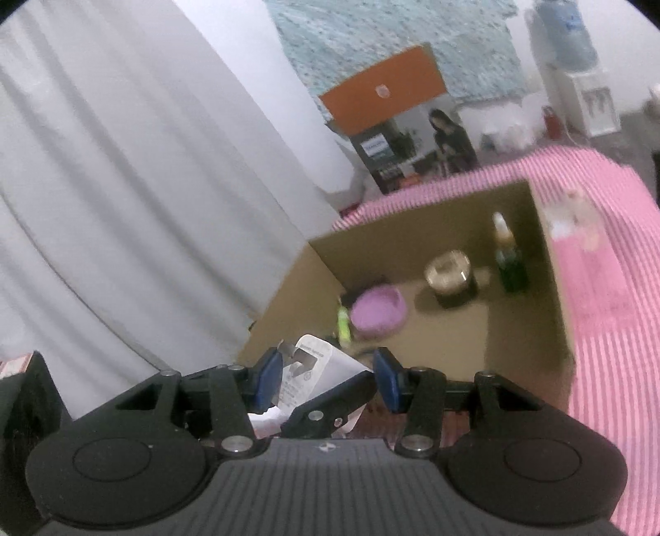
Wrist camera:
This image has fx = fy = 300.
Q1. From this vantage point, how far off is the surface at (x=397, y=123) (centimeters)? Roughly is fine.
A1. The surface at (x=397, y=123) appears at a camera distance of 103 cm.

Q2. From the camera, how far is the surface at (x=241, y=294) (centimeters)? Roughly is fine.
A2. Along the camera's viewing axis, the surface at (x=241, y=294) is 141 cm out.

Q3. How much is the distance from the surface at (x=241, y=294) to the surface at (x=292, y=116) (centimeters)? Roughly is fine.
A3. The estimated distance from the surface at (x=292, y=116) to the surface at (x=241, y=294) is 95 cm.

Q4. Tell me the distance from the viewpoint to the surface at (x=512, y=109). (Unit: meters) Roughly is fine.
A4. Relative to the camera, the surface at (x=512, y=109) sits at a depth of 1.30 m.

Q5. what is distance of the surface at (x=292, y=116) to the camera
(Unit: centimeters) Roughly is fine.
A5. The camera sees the surface at (x=292, y=116) at a depth of 145 cm.

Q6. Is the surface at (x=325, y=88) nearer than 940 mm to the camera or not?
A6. no

